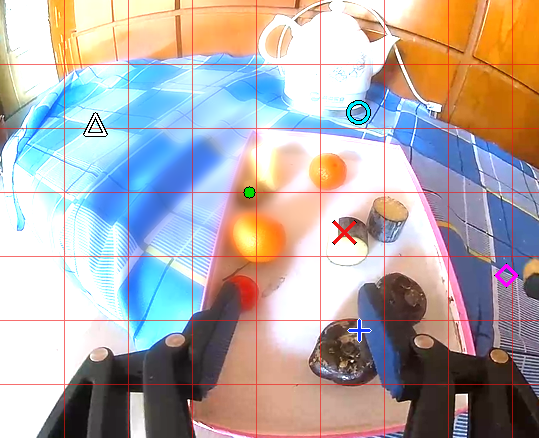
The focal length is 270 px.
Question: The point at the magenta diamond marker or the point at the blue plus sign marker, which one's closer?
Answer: the point at the blue plus sign marker

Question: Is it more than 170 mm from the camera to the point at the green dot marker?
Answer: yes

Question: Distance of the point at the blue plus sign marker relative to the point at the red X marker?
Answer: 78 mm

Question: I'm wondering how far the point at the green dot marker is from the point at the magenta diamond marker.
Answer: 295 mm

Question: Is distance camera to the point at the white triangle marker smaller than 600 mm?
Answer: yes

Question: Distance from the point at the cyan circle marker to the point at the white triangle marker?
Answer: 486 mm

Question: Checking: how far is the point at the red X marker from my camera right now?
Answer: 200 mm

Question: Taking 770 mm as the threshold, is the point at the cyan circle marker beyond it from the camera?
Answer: no

